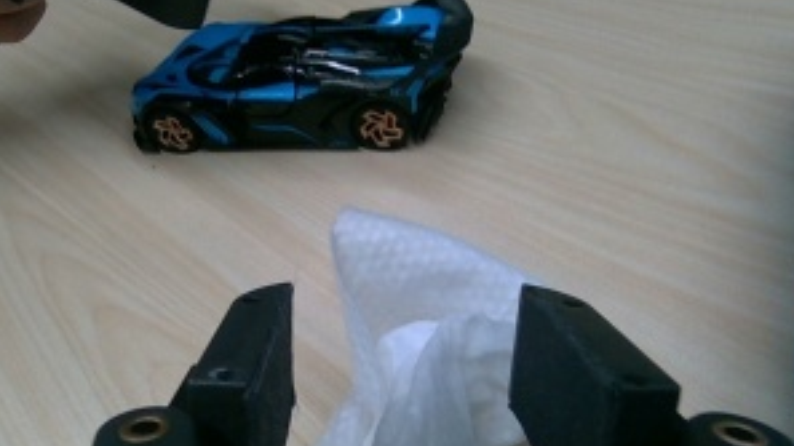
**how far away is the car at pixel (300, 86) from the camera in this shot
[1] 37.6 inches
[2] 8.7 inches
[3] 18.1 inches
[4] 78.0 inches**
2

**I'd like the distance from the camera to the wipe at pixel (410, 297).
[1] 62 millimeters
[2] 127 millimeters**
2

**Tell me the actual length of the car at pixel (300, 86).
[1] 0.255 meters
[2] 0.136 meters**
2

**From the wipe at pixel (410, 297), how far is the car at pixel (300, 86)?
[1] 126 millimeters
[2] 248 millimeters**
1

